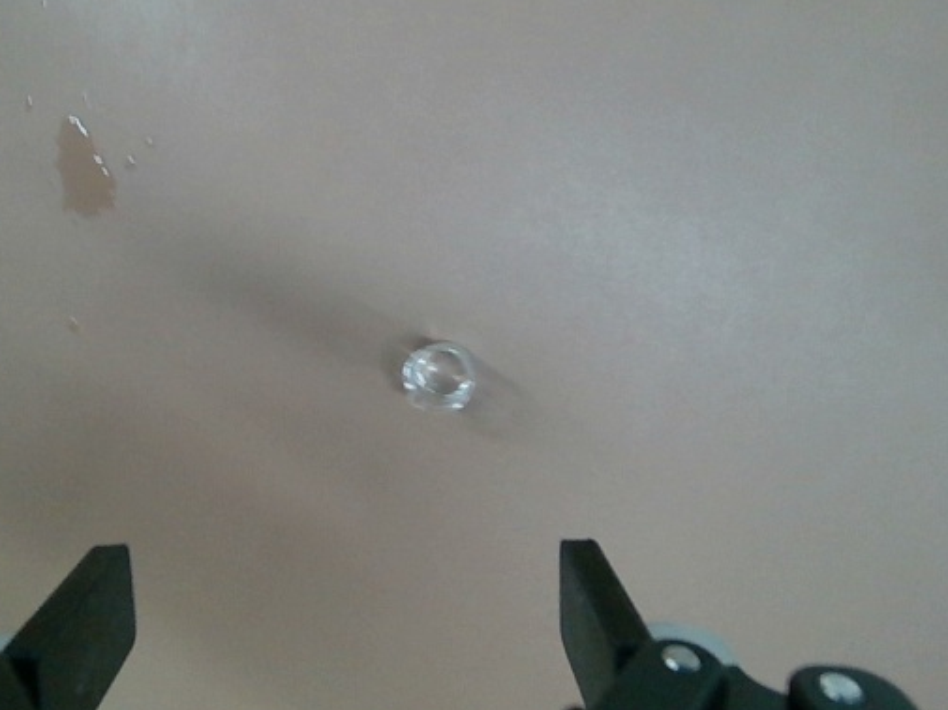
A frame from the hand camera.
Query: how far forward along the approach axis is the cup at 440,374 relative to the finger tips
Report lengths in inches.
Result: 16.7 in
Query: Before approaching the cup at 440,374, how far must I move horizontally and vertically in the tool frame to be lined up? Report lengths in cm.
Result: Right: 5.0 cm, down: 6.1 cm
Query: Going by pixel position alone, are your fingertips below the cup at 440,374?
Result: Yes
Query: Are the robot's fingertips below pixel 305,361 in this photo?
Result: Yes
